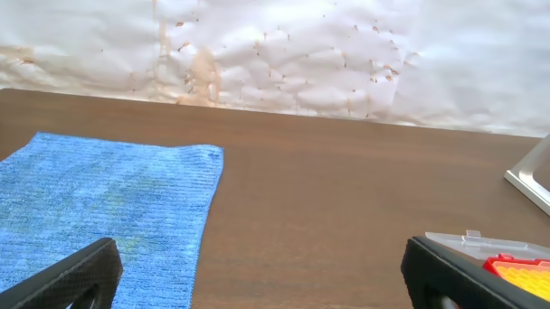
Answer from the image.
In the pointing direction, the distance still to close between the jaws and the cloth at pixel x=78, y=190 is 21 centimeters.
The lateral correction needed for the cloth at pixel x=78, y=190 is to the left.
